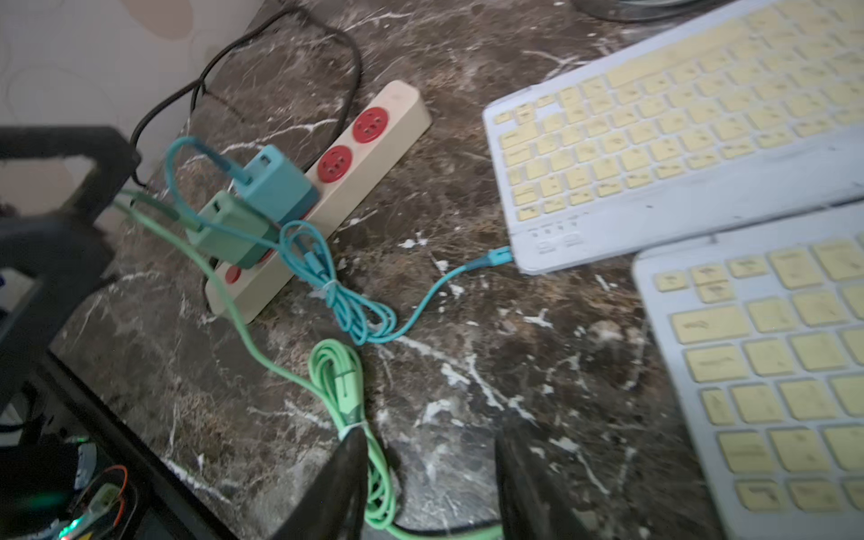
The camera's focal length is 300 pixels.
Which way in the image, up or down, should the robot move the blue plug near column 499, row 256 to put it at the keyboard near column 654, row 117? Up.
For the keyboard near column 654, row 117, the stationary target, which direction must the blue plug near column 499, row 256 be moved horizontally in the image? Right.
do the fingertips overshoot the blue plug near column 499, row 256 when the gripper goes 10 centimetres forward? No.
